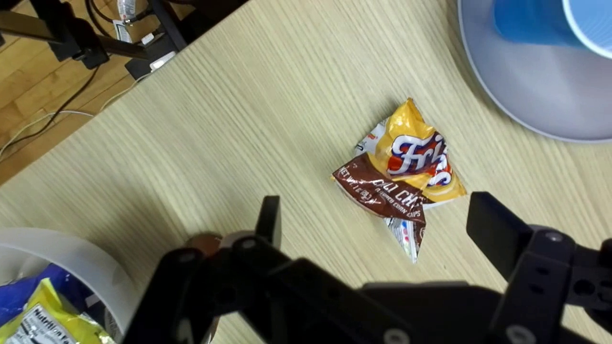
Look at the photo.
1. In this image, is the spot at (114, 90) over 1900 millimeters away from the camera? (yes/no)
no
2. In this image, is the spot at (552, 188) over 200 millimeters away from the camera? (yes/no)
yes
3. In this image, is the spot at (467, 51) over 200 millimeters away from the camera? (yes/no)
yes
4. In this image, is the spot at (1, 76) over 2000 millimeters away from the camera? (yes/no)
no
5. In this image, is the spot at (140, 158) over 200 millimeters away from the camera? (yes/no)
yes
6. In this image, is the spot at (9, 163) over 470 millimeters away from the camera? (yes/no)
yes
